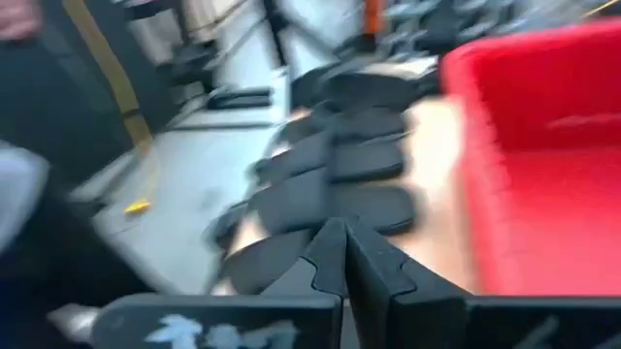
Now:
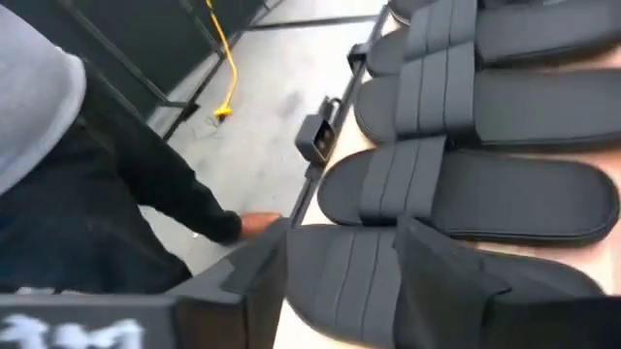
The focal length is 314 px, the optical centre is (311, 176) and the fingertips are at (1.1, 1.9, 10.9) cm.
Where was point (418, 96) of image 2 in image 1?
[295, 202]
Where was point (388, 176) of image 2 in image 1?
[276, 257]
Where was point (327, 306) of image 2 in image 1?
out of view
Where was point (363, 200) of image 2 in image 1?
[260, 275]
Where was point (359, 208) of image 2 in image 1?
[257, 282]
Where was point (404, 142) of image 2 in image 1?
[287, 232]
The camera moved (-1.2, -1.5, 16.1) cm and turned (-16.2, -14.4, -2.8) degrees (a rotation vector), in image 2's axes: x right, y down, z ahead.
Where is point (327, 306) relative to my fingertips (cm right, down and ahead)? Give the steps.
In image 1: out of view, so can't triangulate
Estimated depth ≈ 25.6 cm
Right of the camera = (x − centre x) × depth / focal length = (327 − 311) × 25.6 / 314 = 1.3 cm
Down from the camera = (y − centre y) × depth / focal length = (306 − 176) × 25.6 / 314 = 10.6 cm
From the fingertips = (right, down, depth) − fingertips = (1.3, 10.6, 25.6) − (1.1, 1.9, 10.9) = (0.2, 8.7, 14.7) cm
Between the fingers? no
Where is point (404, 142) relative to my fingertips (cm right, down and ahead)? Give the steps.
In image 1: (287, 232)
Lens distortion: small
With the camera's turn undone = (287, 232) rotated by (16.2, 14.4, 2.8) degrees = (366, 143)
Shift in x = 366 − 404 = -38 px
Pixels from centre = 366 − 311 = 55 px
Depth = (focal length × move right − pixels from centre × move ahead) / shift = (314 × (-1.2) − 55 × 16.1) / (-38) = (-376.8 − 885.5) / (-38) = -1262.3 / (-38) = 33.2 cm
Right of the camera = (x − centre x) × depth / focal length = (404 − 311) × 33.2 / 314 = 9.8 cm
Down from the camera = (y − centre y) × depth / focal length = (142 − 176) × 33.2 / 314 = -3.6 cm
From the fingertips = (right, down, depth) − fingertips = (9.8, -3.6, 33.2) − (1.1, 1.9, 10.9) = (8.7, -5.5, 22.3) cm
Between the fingers? no
